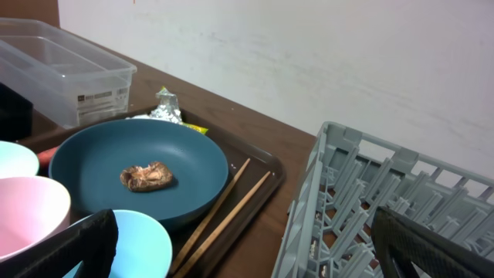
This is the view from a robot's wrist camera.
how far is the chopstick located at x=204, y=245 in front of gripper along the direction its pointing 5.0 in
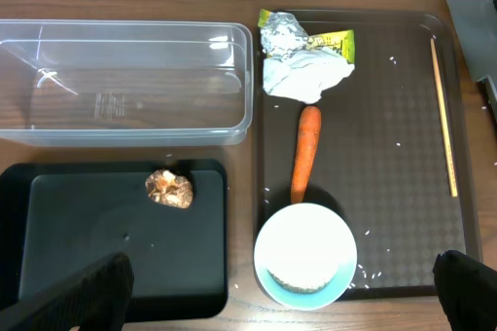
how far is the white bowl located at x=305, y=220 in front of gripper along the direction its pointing 9.4 in
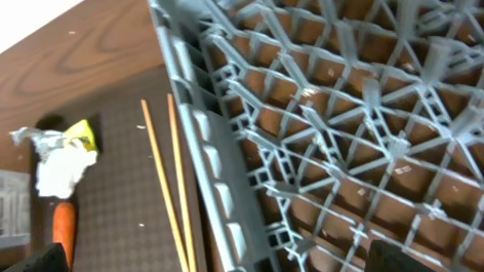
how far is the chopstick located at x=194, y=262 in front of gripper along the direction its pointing 9.1 in
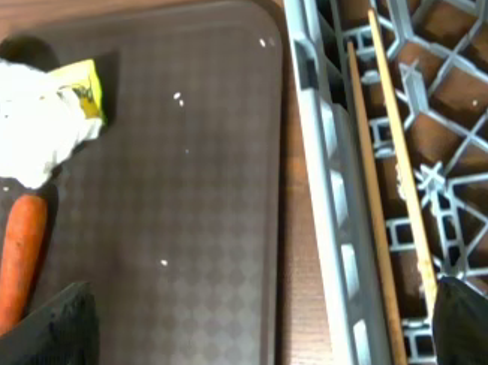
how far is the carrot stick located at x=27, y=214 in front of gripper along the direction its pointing 10.4 in
